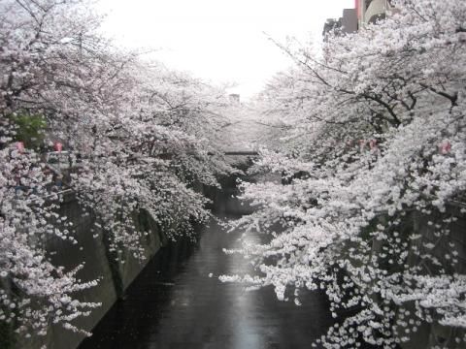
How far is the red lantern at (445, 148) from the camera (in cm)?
676.4
